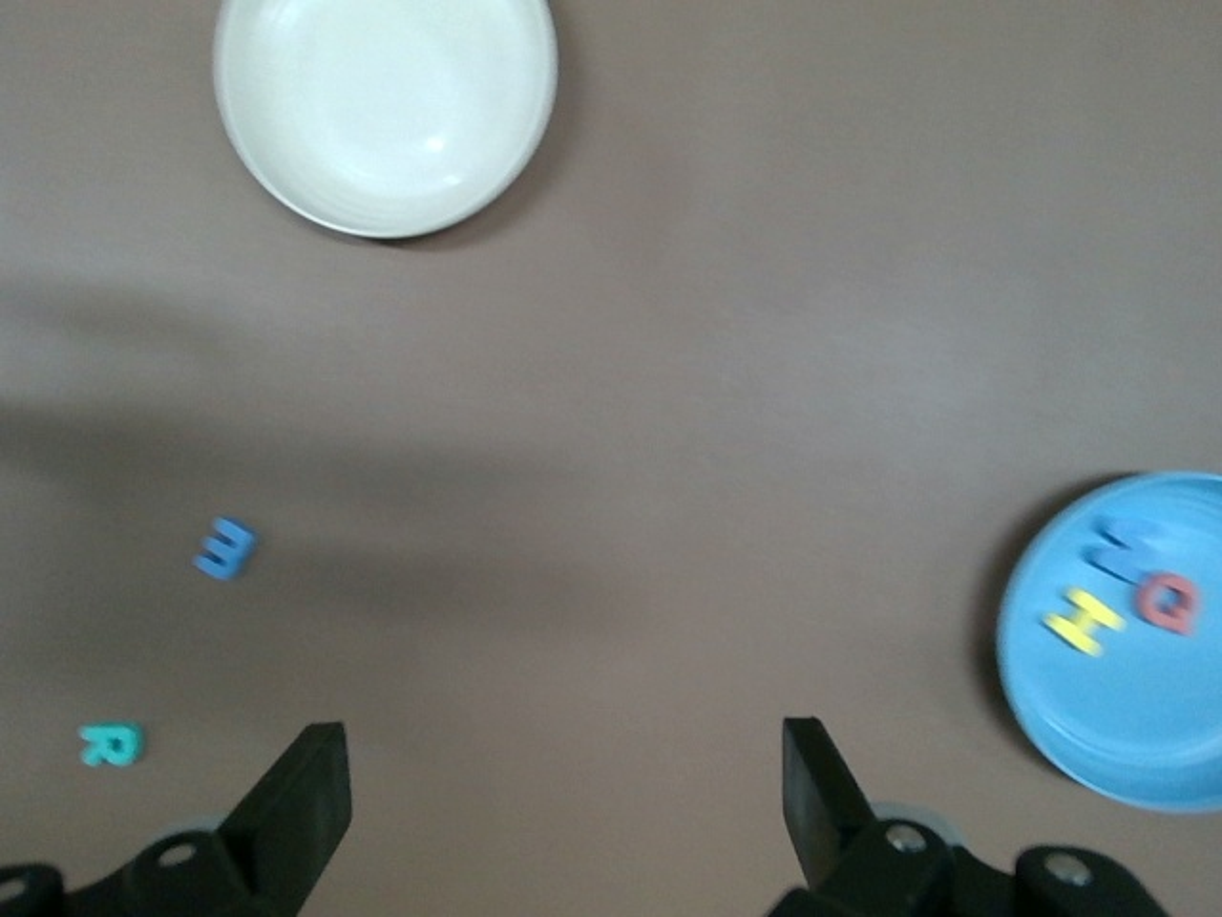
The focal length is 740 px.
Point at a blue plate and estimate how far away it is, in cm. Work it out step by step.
Location: (1114, 696)
Edges: (1110, 486), (1110, 795)
Span in pixels = 795 - 486 = 309 px
Real span ≈ 18.3 cm
Distance = focal length × real span / span in pixels = 740 × 18.3 / 309 = 43.8 cm
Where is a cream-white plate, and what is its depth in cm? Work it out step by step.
Location: (384, 115)
Edges: (222, 119), (547, 119)
Span in pixels = 547 - 222 = 325 px
Real span ≈ 19.3 cm
Distance = focal length × real span / span in pixels = 740 × 19.3 / 325 = 43.9 cm
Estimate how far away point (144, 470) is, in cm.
47.2
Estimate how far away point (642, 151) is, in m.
0.448
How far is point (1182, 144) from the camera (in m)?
0.433
